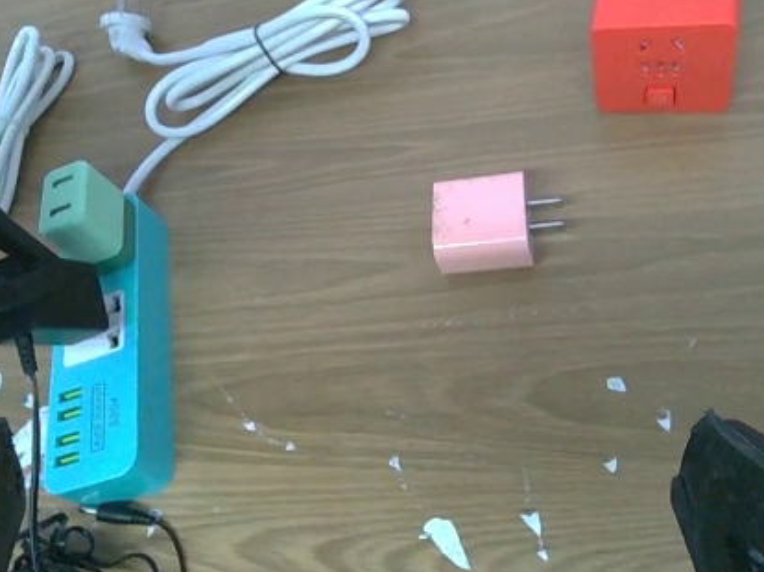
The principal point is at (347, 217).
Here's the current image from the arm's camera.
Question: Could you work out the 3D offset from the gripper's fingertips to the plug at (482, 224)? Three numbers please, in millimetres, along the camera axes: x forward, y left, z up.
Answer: (222, -59, 30)

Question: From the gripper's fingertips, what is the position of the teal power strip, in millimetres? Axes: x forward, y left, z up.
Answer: (230, 108, -58)

